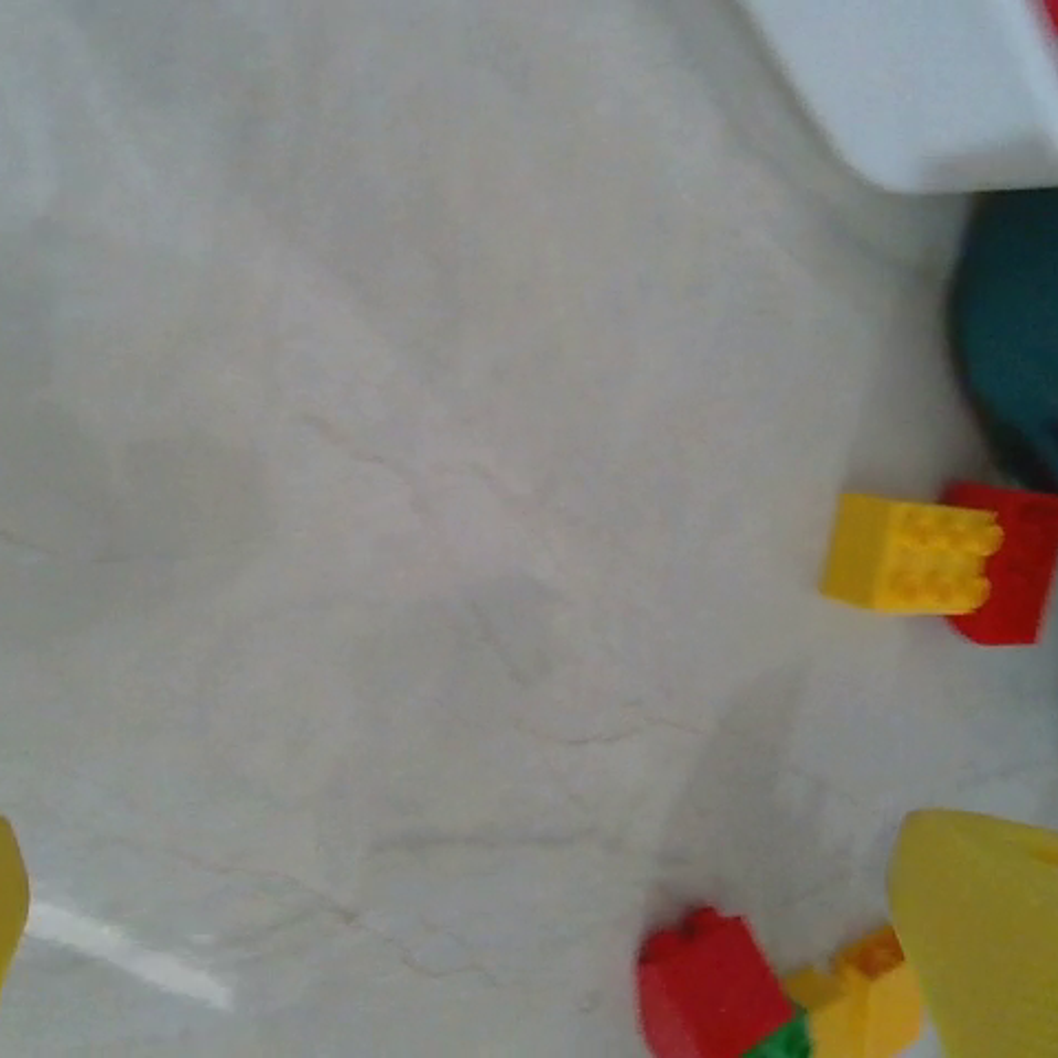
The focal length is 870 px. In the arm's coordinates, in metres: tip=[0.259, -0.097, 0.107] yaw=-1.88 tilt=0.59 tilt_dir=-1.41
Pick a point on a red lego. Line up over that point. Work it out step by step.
Red lego: at (1037, 519)
Going straight down, the gripper lands at: (212, 633)
Gap right in the image ≈ 0.244 m
Gap up in the image ≈ 0.003 m
Image right, in the arm's axes = (cos(yaw), sin(yaw)) = (cos(-1.88), sin(-1.88)) = (-0.304, -0.953)
Image up, in the arm's axes = (-sin(yaw), cos(yaw)) = (0.953, -0.304)
Move = gap right × image right + gap up × image up = 0.244 × (-0.304, -0.953) + 0.003 × (0.953, -0.304) = (-0.071, -0.233) m
Goal = tip + move = (0.259, -0.097) + (-0.071, -0.233) = (0.188, -0.330) m
Distance to move = √((-0.071)² + (-0.233)²) = 0.244 m
Lined up before moving (within 0.02 m)? 0.244 ≥ 0.02, so no
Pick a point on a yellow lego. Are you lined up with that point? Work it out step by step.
Yellow lego: at (898, 556)
Going straight down, the gripper lands at: (212, 633)
Gap right in the image ≈ 0.182 m
Gap up in the image ≈ -0.002 m
Image right, in the arm's axes = (cos(yaw), sin(yaw)) = (cos(-1.88), sin(-1.88)) = (-0.304, -0.953)
Image up, in the arm's axes = (-sin(yaw), cos(yaw)) = (0.953, -0.304)
Move = gap right × image right + gap up × image up = 0.182 × (-0.304, -0.953) + (-0.002) × (0.953, -0.304) = (-0.057, -0.173) m
Goal = tip + move = (0.259, -0.097) + (-0.057, -0.173) = (0.202, -0.270) m
Distance to move = √((-0.057)² + (-0.173)²) = 0.182 m
Lined up (within 0.02 m)? 0.182 ≥ 0.02, so no
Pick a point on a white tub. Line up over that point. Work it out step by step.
White tub: at (937, 93)
Going straight down, the gripper lands at: (212, 633)
Gap right in the image ≈ 0.147 m
Gap up in the image ≈ 0.107 m
Image right, in the arm's axes = (cos(yaw), sin(yaw)) = (cos(-1.88), sin(-1.88)) = (-0.304, -0.953)
Image up, in the arm's axes = (-sin(yaw), cos(yaw)) = (0.953, -0.304)
Move = gap right × image right + gap up × image up = 0.147 × (-0.304, -0.953) + 0.107 × (0.953, -0.304) = (0.057, -0.173) m
Goal = tip + move = (0.259, -0.097) + (0.057, -0.173) = (0.316, -0.270) m
Distance to move = √(0.057² + (-0.173)²) = 0.182 m
Lined up before moving (within 0.02 m)? 0.182 ≥ 0.02, so no
